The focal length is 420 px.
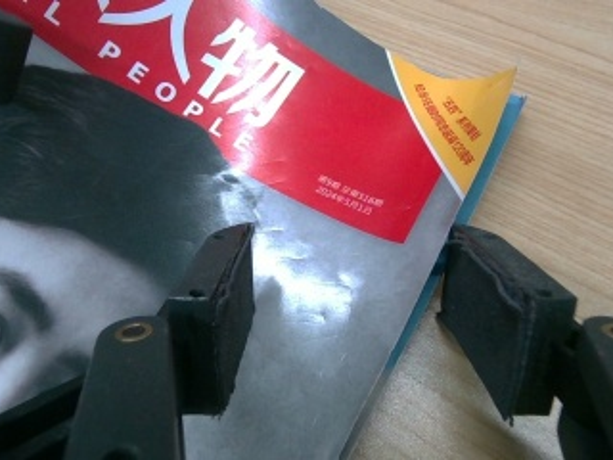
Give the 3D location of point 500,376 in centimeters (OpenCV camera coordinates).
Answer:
(3.5, 2.6, 7.3)

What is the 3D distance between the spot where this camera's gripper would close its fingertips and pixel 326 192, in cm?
2.3

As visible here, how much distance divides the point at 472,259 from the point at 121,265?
0.271 feet

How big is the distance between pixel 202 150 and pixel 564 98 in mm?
122

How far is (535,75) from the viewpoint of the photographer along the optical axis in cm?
14.5

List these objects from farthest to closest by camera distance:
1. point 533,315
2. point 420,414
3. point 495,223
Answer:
point 495,223, point 420,414, point 533,315

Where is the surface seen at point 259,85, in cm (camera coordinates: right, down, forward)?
(-1.5, -4.7, 13.6)

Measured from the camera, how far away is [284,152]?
131mm

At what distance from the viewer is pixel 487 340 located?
78 mm

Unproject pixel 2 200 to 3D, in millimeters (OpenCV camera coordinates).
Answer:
(-96, -9, 132)

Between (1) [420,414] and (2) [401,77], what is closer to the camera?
(1) [420,414]

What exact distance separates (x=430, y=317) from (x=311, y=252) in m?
0.037

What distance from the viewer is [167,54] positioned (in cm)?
13.6

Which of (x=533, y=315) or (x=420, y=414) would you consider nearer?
(x=533, y=315)

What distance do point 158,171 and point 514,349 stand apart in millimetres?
104

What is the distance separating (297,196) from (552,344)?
0.076 meters

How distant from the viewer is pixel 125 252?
0.349 ft

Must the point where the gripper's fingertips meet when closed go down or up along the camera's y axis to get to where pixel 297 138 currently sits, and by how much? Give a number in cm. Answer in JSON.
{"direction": "up", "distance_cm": 3.5}

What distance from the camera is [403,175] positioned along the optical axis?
12.4cm

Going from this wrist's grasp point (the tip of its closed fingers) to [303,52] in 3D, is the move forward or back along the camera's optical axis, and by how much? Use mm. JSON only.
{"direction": "forward", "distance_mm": 25}

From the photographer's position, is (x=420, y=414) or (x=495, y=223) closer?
(x=420, y=414)

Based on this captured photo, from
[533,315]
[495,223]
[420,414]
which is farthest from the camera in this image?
[495,223]

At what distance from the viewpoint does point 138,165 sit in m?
0.133

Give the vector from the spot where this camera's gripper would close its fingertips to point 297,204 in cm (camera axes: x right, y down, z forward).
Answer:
(-1.3, -1.4, 1.0)

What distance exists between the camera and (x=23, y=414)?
57mm

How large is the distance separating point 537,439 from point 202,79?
0.138m

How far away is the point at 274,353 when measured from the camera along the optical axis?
0.330ft
